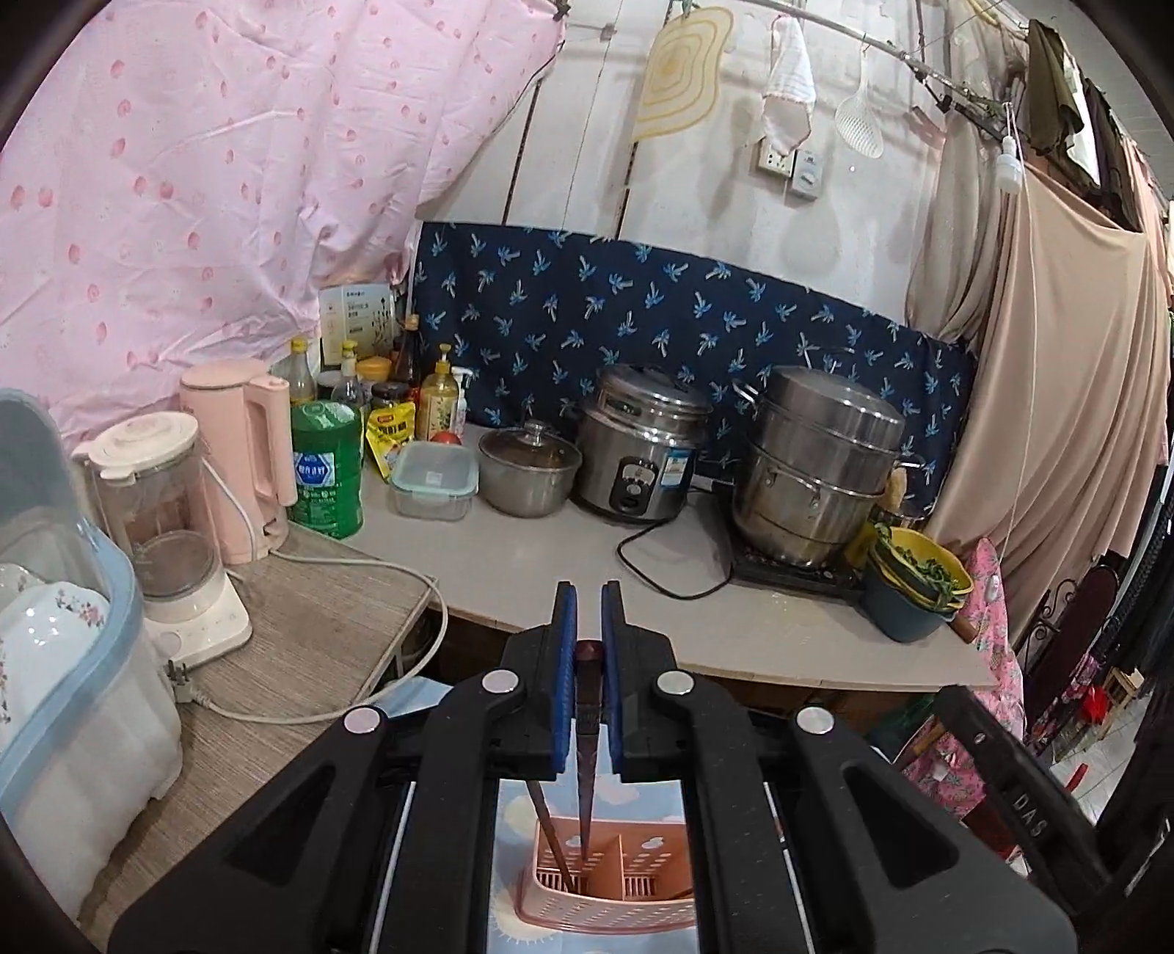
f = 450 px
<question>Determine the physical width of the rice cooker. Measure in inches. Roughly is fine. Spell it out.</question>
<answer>Nine inches.</answer>
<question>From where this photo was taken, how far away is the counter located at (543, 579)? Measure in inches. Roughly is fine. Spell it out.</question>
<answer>Twenty-six inches.</answer>
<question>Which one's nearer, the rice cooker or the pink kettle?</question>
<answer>The pink kettle.</answer>
